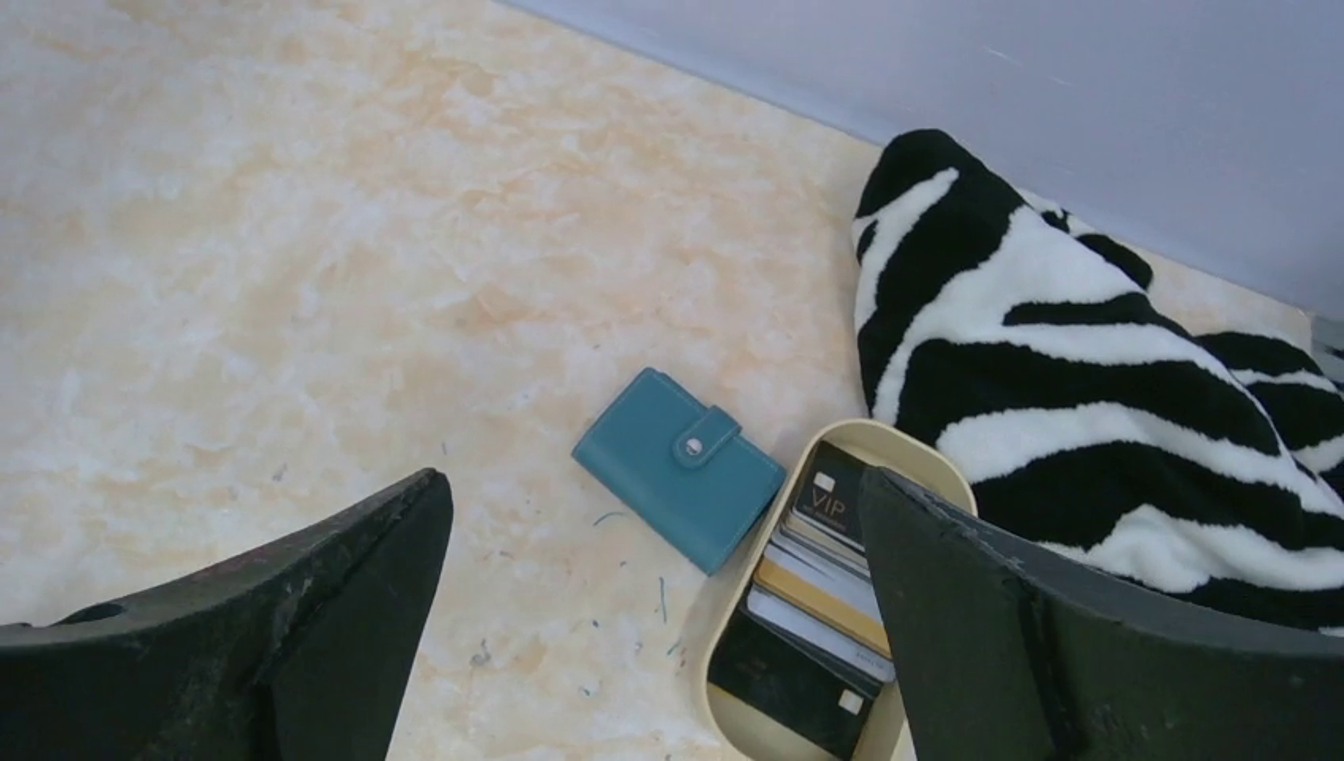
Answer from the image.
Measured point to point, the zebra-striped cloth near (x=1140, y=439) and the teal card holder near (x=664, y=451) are 0.27 meters apart.
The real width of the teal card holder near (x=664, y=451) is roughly 0.10 meters.
